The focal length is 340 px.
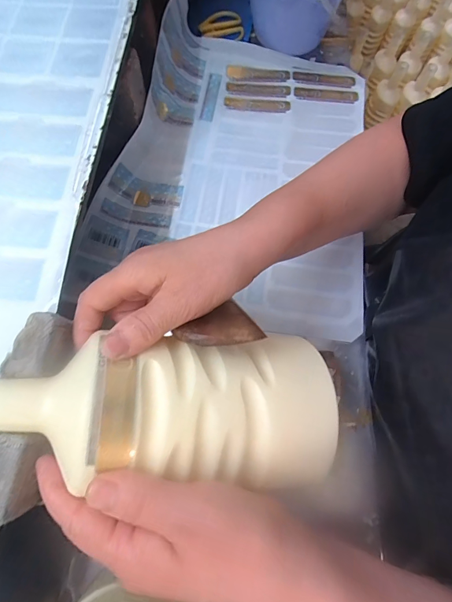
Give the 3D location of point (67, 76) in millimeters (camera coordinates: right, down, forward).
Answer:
(-147, -210, 307)

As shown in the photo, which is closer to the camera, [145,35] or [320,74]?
[145,35]

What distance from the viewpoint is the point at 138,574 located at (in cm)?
18.3

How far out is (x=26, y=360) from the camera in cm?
21.9

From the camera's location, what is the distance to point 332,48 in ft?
1.614

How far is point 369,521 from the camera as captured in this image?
0.337m

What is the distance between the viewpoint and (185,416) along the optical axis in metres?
0.217

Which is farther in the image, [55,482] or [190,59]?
[190,59]

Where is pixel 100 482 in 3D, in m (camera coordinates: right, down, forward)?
(-0.066, 0.096, 0.194)

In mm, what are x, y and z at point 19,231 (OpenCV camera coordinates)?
(-161, -56, 272)

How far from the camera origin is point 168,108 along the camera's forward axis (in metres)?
0.441

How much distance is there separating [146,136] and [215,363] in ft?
1.026

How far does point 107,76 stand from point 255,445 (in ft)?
1.100

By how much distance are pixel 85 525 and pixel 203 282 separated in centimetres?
14.5

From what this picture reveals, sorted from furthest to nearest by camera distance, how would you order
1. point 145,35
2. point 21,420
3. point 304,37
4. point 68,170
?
point 304,37, point 145,35, point 68,170, point 21,420

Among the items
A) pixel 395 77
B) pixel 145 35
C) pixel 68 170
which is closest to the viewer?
pixel 68 170

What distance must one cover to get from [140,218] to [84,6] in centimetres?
21.5

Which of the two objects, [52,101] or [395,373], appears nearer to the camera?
[395,373]

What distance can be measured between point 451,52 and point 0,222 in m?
1.327

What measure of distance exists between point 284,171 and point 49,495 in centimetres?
39.3

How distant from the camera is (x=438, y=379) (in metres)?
0.231

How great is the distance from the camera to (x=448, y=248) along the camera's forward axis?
0.758 feet

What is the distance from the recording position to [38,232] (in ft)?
0.889
